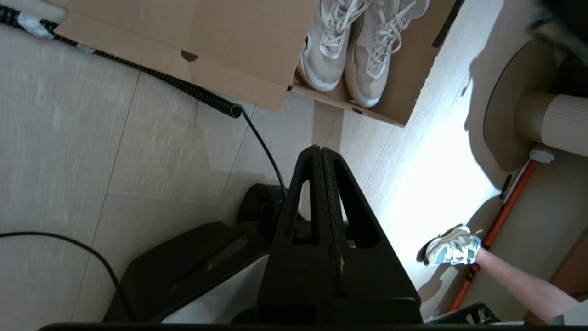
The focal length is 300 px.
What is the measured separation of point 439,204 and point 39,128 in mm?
1180

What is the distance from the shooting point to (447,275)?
145.9cm

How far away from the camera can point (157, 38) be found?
436 millimetres

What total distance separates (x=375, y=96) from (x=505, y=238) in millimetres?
1298

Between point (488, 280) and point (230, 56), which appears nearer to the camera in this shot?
point (230, 56)

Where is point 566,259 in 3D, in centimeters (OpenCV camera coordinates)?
(115.6, 38.6, 125.8)

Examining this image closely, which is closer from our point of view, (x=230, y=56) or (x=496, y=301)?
(x=230, y=56)

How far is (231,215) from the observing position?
67.3 cm

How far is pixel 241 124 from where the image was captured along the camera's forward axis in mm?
598

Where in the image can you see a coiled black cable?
(183, 87)

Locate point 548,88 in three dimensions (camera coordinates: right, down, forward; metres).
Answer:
(1.016, -0.323, 1.183)

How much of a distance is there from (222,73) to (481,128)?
0.989 metres

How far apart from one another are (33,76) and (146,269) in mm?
340

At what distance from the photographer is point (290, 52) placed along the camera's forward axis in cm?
45.0

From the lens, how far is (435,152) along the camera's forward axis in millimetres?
977

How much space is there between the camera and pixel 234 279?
0.407 metres

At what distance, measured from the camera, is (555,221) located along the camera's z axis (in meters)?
1.319

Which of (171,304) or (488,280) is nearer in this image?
(171,304)
